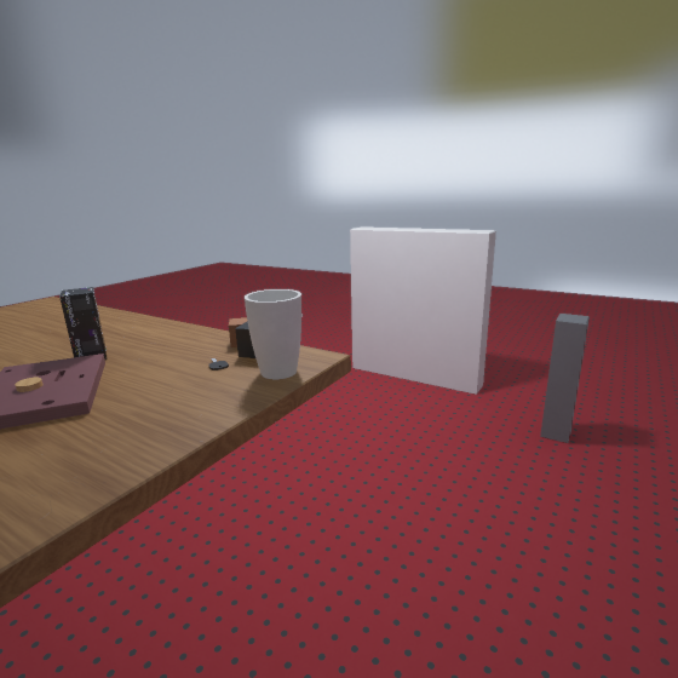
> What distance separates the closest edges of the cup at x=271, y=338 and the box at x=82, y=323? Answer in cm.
25 cm.
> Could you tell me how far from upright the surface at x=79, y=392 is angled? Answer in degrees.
90 deg.
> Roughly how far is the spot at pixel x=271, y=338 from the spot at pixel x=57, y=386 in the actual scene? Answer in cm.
28 cm.
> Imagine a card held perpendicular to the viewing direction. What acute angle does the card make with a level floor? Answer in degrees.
71 deg.
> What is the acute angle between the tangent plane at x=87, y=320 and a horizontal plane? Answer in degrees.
90 deg.
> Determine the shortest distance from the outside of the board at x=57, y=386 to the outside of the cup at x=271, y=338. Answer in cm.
21 cm.
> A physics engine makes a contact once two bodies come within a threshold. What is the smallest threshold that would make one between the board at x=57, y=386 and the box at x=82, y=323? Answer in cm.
1 cm.
